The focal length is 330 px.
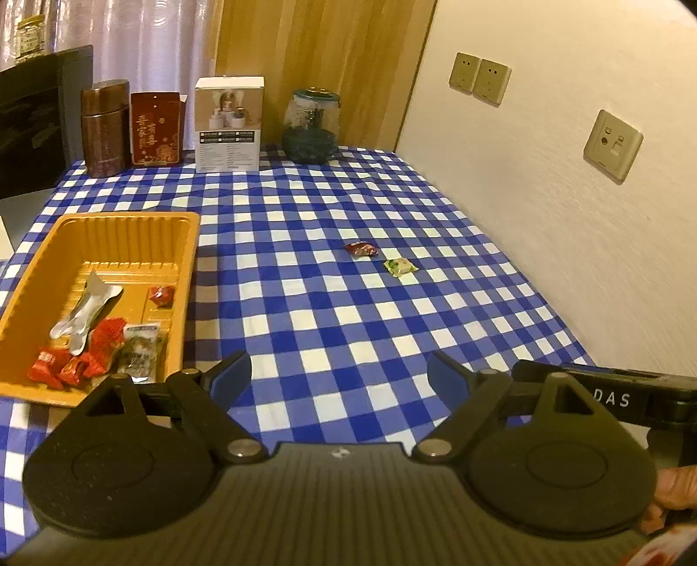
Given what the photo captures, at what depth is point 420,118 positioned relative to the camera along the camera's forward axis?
0.769 m

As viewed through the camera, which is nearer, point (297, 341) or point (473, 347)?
point (297, 341)

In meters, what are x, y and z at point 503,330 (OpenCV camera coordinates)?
(0.236, 0.079, 0.416)

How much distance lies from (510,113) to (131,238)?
675 millimetres

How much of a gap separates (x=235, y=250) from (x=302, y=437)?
28.0 centimetres

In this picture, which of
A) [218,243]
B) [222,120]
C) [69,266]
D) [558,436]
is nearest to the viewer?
[558,436]

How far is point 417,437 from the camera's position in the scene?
28.0 centimetres

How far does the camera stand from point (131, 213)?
1.174 ft

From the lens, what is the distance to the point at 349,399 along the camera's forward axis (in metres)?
0.304

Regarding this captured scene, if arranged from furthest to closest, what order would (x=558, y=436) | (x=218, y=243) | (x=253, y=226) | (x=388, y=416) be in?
(x=253, y=226) → (x=218, y=243) → (x=388, y=416) → (x=558, y=436)

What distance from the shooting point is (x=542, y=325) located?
17.19 inches

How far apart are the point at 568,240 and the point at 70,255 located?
75.0 cm

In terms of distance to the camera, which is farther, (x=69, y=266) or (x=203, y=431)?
(x=69, y=266)

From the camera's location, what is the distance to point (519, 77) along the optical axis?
0.461 m

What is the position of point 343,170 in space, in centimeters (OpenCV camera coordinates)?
(1.1, -23.7, 71.4)

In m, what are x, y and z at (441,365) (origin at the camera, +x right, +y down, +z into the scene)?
(0.041, 0.036, 0.121)

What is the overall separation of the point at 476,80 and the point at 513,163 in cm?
21.1

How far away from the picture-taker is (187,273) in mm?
306

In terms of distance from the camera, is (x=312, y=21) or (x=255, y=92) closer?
(x=255, y=92)

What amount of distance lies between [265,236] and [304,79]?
447mm

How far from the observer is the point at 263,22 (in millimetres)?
537

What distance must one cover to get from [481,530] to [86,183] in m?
0.751

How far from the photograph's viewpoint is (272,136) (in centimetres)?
74.0
